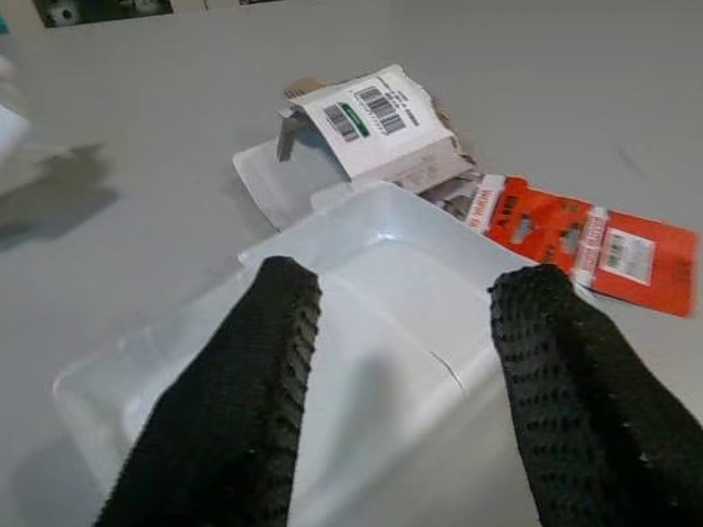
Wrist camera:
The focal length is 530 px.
The straight-line distance between the surface at (422, 311) and the surface at (338, 149) is 9.9 cm.
Measured in 3D, the distance from the surface at (359, 166) to the surface at (613, 284) is 11.9 cm.
The distance from the camera to the surface at (593, 253) comes out to 22.8 cm.
Measured from the camera, the surface at (443, 481) is 16.0 cm away.
The surface at (130, 221) lies at a distance from the surface at (443, 481) of about 21.1 cm.
The distance from the camera to the surface at (130, 221) comes out to 28.5 cm.
Measured from the camera, the closer of the surface at (613, 284) and the surface at (422, 311) is the surface at (422, 311).
